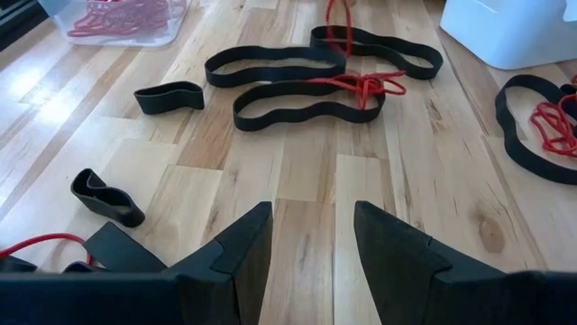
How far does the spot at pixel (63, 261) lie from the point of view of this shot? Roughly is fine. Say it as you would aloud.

Seven inches.

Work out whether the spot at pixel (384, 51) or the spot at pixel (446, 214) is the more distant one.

The spot at pixel (384, 51).

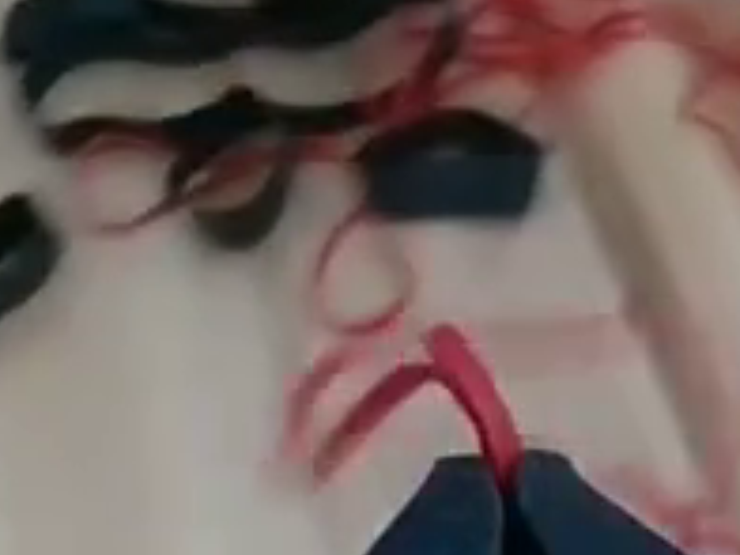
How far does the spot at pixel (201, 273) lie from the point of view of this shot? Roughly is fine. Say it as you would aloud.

Fifteen inches.

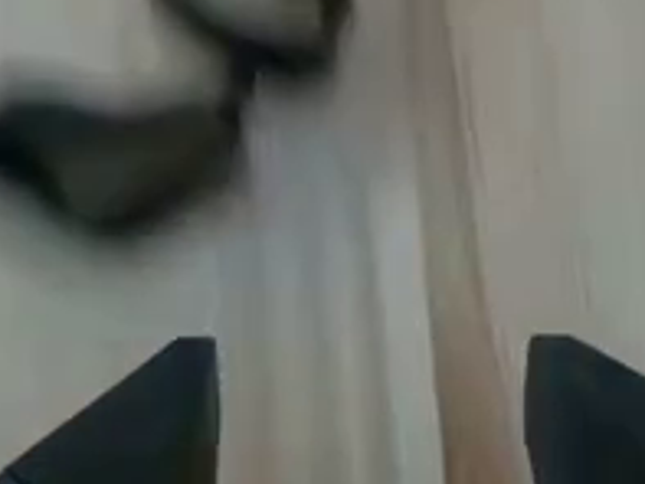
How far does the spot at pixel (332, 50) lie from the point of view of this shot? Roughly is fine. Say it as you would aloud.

Eight inches.

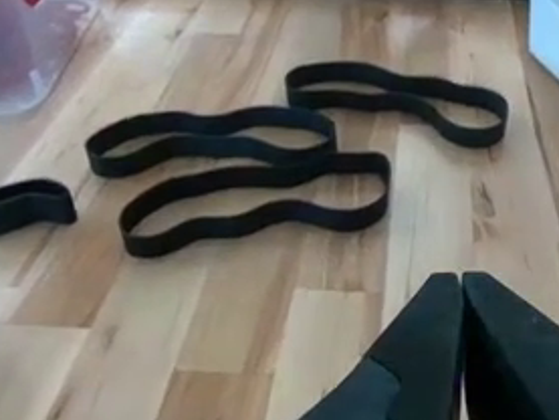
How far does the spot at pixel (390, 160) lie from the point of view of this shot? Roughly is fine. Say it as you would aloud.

Fifteen inches.

